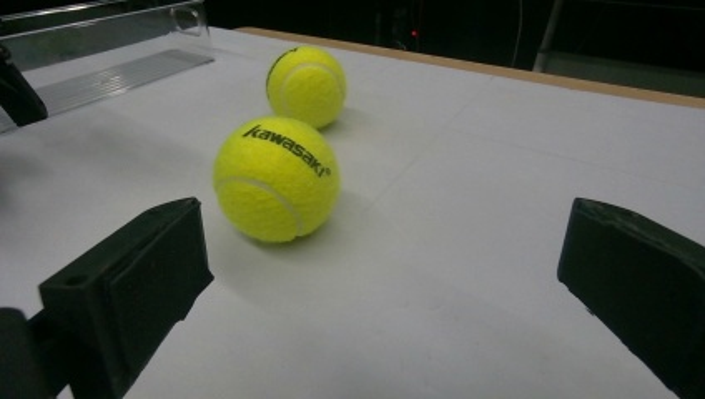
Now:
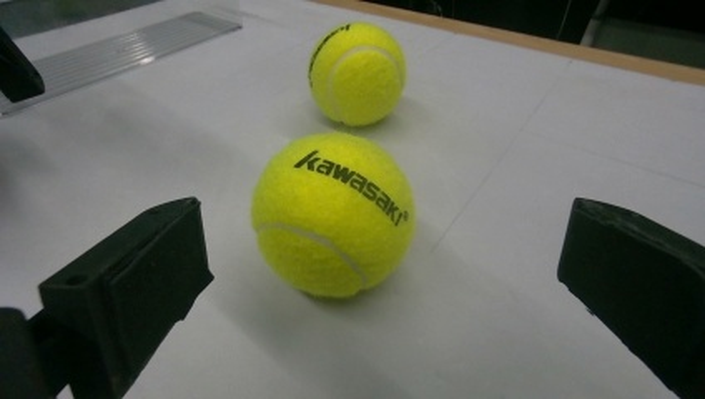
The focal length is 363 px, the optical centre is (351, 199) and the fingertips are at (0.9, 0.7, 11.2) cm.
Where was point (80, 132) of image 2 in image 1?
[69, 145]
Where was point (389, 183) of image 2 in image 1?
[313, 146]
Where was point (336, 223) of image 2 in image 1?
[272, 171]
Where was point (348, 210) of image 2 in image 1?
[281, 162]
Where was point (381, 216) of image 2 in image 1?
[306, 168]
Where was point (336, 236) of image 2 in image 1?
[273, 182]
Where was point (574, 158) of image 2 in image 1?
[488, 147]
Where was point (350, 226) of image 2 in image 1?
[282, 174]
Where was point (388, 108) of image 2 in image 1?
[332, 114]
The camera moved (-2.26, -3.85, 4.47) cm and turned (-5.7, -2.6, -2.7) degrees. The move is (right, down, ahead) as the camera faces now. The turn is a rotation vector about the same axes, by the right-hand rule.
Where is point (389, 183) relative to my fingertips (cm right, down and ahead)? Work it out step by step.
In image 1: (313, 146)
Lens distortion: small
Corrected for the turn = (313, 146) rotated by (5.7, 2.6, 2.7) degrees = (332, 107)
Shift in y = 107 - 183 = -76 px
Pixels from centre = 107 - 199 = -92 px
Depth = (focal length * move down - pixels from centre * move ahead) / shift = (363 * (-3.85) - (-92) * 4.47) / (-76) = (-1397.55 - (-411.24)) / (-76) = -986.31 / (-76) = 13.0 cm
Right of the camera = (x - centre x) * depth / focal length = (389 - 351) * 13.0 / 363 = 1.4 cm
Down from the camera = (y - centre y) * depth / focal length = (183 - 199) * 13.0 / 363 = -0.6 cm
From the fingertips = (right, down, depth) - fingertips = (1.4, -0.6, 13.0) - (0.9, 0.7, 11.2) = (0.5, -1.3, 1.8) cm
Is that point where the fingertips would close? no
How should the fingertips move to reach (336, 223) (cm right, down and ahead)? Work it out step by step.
In image 1: (272, 171)
Lens distortion: small
Corrected for the turn = (272, 171) rotated by (5.7, 2.6, 2.7) degrees = (290, 131)
Shift in y = 131 - 223 = -92 px
Pixels from centre = 131 - 199 = -68 px
Depth = (focal length * move down - pixels from centre * move ahead) / shift = (363 * (-3.85) - (-68) * 4.47) / (-92) = (-1397.55 - (-303.96)) / (-92) = -1093.59 / (-92) = 11.9 cm
Right of the camera = (x - centre x) * depth / focal length = (336 - 351) * 11.9 / 363 = -0.5 cm
Down from the camera = (y - centre y) * depth / focal length = (223 - 199) * 11.9 / 363 = 0.8 cm
From the fingertips = (right, down, depth) - fingertips = (-0.5, 0.8, 11.9) - (0.9, 0.7, 11.2) = (-1.4, 0.1, 0.7) cm
Is that point where the fingertips would close? maybe
